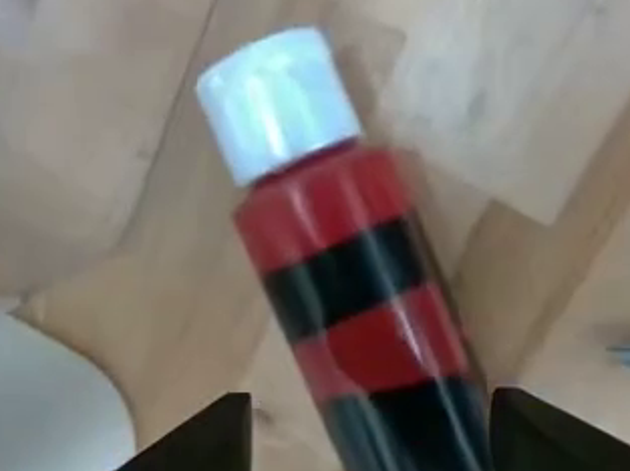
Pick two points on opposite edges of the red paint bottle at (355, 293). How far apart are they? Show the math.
Real size ≈ 3.2 cm
Edges: (280, 325), (435, 261)
Size in pixels = √((435 - 280)² + (325 - 261)²) = 168 px
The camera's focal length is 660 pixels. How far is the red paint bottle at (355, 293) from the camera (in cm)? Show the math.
Depth = focal length · real size / size in pixels = 660 · 3.2 / 168 = 12.6 cm
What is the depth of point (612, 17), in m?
0.122
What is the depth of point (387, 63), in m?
0.137
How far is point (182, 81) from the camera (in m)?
0.152
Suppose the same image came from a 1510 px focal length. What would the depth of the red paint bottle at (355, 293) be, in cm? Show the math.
Depth = focal length · real size / size in pixels = 1510 · 3.2 / 168 = 28.8 cm
